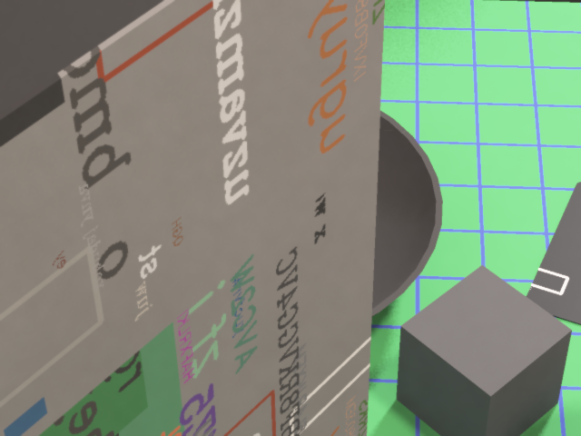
What's the additional depth of pixel (388, 345) compared with pixel (164, 191), in centimetres?
Answer:
Roughly 32.3 cm
In this picture, how far from the camera is the block @ (481, 360), in centimetres?
Answer:
Roughly 57.1 cm
please estimate depth for pixel (132, 102)
Report lengths in centimetres.
Answer:
Roughly 29.0 cm
How much extra distance from the camera does pixel (363, 380) have compared with pixel (57, 60), in centimetres?
Answer:
Roughly 17.8 cm
Tell me which of pixel (495, 68) and pixel (272, 306) sits nearer to the lens.
Answer:
Pixel (272, 306)
